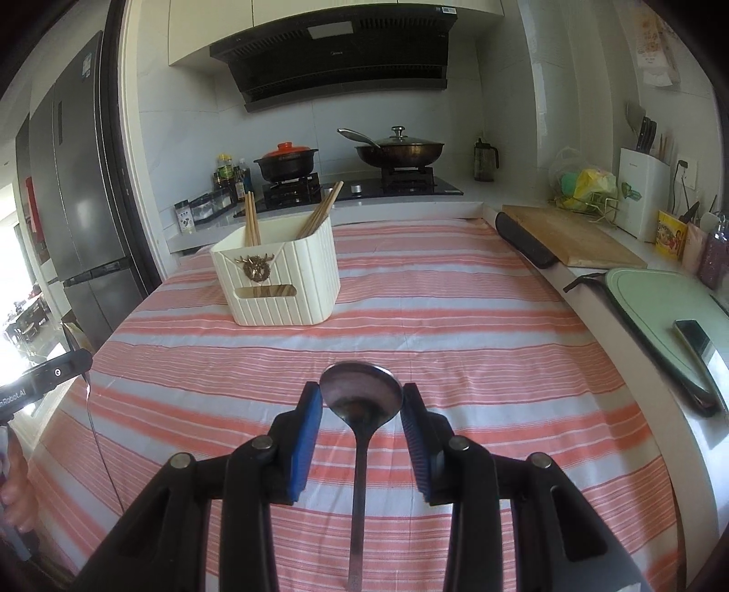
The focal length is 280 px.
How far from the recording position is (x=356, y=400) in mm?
122

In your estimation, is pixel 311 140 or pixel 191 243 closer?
pixel 191 243

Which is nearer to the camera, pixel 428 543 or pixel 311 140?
pixel 428 543

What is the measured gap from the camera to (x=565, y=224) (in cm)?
44.8

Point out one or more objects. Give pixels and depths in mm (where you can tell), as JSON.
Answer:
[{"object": "lidded wok", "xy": [399, 150], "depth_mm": 771}, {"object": "knife block", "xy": [643, 201]}, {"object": "wooden cutting board", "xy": [570, 237], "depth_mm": 388}, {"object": "black pot", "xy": [285, 164], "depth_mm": 866}, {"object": "green board", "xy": [656, 301]}]

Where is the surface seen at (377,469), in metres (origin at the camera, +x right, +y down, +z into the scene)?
(0.015, 0.129, 0.207)

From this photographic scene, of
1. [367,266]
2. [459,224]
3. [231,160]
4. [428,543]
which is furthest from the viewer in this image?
[231,160]

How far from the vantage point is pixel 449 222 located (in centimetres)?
68.2

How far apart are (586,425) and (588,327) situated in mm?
158

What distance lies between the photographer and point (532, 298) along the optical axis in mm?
381

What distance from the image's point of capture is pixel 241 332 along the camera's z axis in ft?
1.271

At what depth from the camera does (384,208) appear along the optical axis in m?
0.714

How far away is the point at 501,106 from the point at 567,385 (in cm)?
108.4

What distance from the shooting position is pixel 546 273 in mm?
389

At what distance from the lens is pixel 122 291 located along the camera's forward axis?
848mm

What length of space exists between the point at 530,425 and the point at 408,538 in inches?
5.93

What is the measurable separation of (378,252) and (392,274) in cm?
11.1

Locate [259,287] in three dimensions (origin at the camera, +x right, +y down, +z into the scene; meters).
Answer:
(-0.134, -0.037, 0.357)
